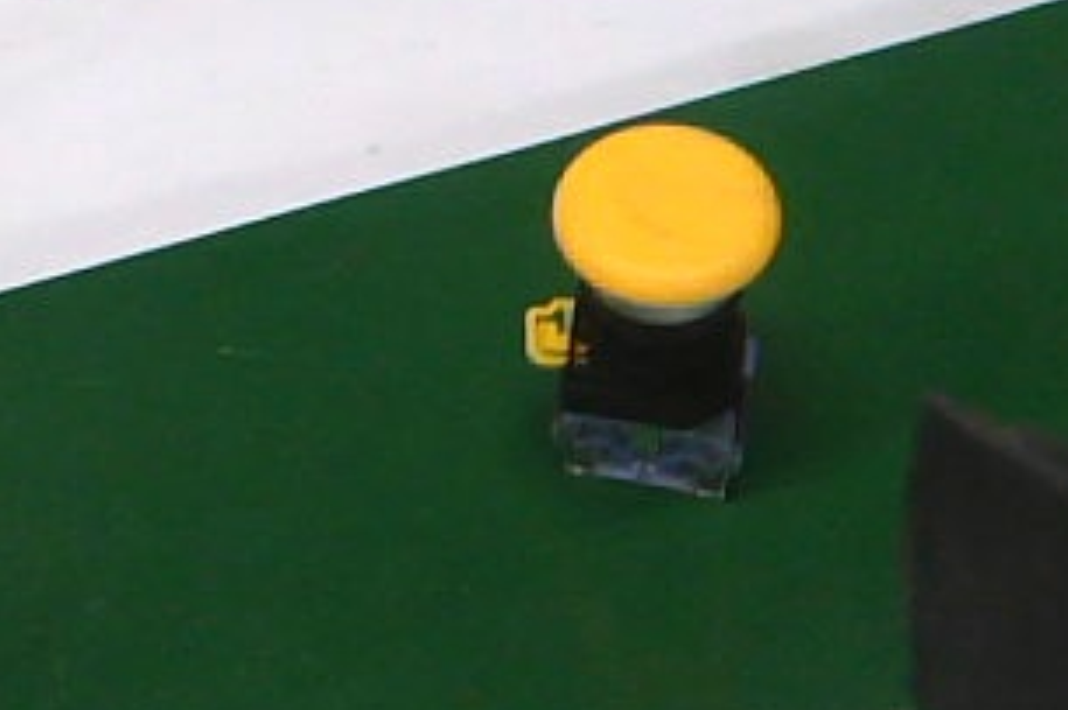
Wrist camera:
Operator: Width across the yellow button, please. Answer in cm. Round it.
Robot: About 4cm, judging by the image.
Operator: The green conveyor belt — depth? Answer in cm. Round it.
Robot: It's roughly 33cm from the lens.
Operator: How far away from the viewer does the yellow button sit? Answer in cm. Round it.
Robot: Maybe 29cm.
